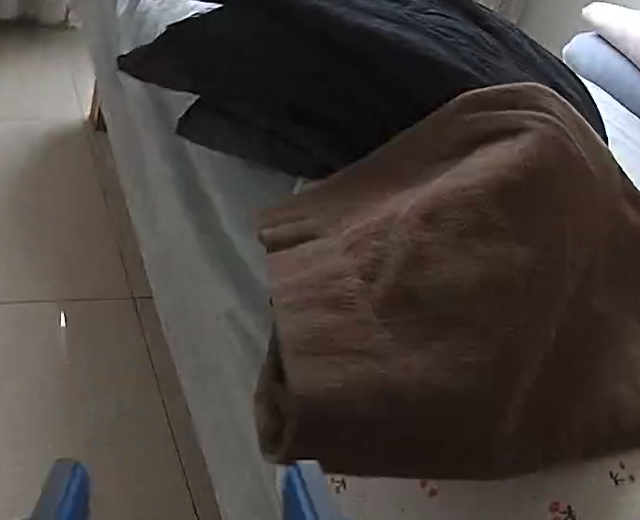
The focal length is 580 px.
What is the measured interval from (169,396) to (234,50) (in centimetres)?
46.9

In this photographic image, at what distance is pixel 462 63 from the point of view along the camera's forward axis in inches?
11.61

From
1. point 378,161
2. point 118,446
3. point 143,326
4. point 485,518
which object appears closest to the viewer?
point 485,518

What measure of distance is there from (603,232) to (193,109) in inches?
10.29

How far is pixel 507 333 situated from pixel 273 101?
0.188m

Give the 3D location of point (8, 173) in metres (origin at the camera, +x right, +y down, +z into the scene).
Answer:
(-0.533, -0.167, 0.901)

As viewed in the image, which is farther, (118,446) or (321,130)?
(118,446)

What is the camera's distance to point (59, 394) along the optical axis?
603mm

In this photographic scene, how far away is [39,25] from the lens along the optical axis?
1.515 meters

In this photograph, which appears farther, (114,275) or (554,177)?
(114,275)

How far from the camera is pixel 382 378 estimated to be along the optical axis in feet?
0.628

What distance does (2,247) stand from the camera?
0.754 m

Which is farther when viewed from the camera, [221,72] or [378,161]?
[221,72]

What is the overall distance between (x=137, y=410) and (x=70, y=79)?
0.976 m

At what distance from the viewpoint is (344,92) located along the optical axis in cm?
29.6

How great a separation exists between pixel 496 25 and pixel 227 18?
270mm

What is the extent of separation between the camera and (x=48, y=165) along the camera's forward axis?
0.953 meters

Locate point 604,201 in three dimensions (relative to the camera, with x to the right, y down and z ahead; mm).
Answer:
(123, -28, 225)

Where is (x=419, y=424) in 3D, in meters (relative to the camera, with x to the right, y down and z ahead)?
(0.036, 0.055, 0.191)

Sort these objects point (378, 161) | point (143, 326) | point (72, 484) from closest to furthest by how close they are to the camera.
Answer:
point (72, 484)
point (378, 161)
point (143, 326)

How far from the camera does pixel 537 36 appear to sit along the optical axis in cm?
249.2

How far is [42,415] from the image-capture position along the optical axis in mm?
573

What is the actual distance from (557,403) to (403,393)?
66 millimetres
